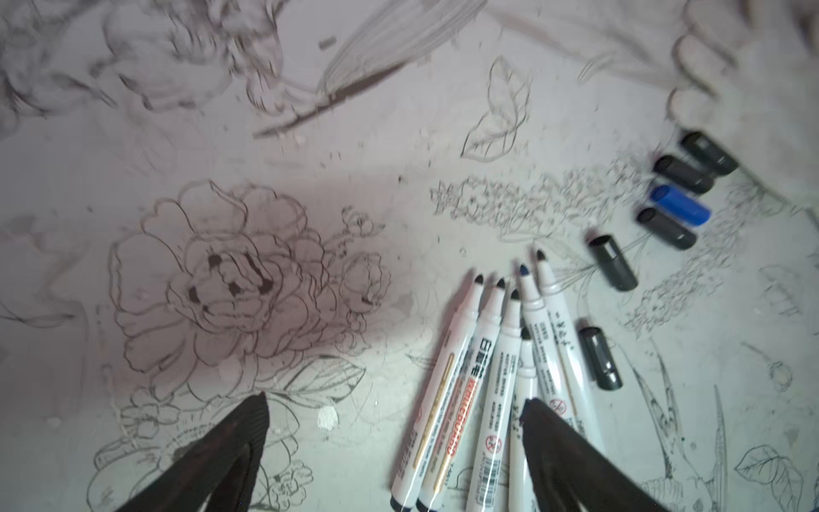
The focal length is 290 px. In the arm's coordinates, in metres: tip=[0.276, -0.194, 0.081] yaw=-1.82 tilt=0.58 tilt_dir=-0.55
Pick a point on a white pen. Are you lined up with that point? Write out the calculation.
White pen: at (428, 422)
Where the gripper would land: (372, 355)
Gap right in the picture: about 0.031 m
Gap up in the picture: about -0.036 m
Picture right, in the arm's axes = (cos(yaw), sin(yaw)) = (cos(-1.82), sin(-1.82)) = (-0.247, -0.969)
Picture up, in the arm's axes = (-sin(yaw), cos(yaw)) = (0.969, -0.247)
Move = gap right * picture right + gap up * picture up = 0.031 * (-0.247, -0.969) + (-0.036) * (0.969, -0.247) = (-0.043, -0.021) m
Goal = tip + move = (0.276, -0.194) + (-0.043, -0.021) = (0.233, -0.215) m
Length of the move = sqrt((-0.043)^2 + (-0.021)^2) = 0.048 m
Lined up (within 0.02 m)? 0.048 >= 0.02, so no
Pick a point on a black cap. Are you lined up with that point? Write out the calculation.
Black cap: at (593, 338)
Where the gripper would land: (372, 355)
Gap right in the picture: about 0.137 m
Gap up in the picture: about 0.005 m
Picture right, in the arm's axes = (cos(yaw), sin(yaw)) = (cos(-1.82), sin(-1.82)) = (-0.247, -0.969)
Picture up, in the arm's axes = (-sin(yaw), cos(yaw)) = (0.969, -0.247)
Move = gap right * picture right + gap up * picture up = 0.137 * (-0.247, -0.969) + 0.005 * (0.969, -0.247) = (-0.029, -0.134) m
Goal = tip + move = (0.276, -0.194) + (-0.029, -0.134) = (0.247, -0.328) m
Length of the move = sqrt((-0.029)^2 + (-0.134)^2) = 0.137 m
Lined up (within 0.02 m)? 0.137 >= 0.02, so no
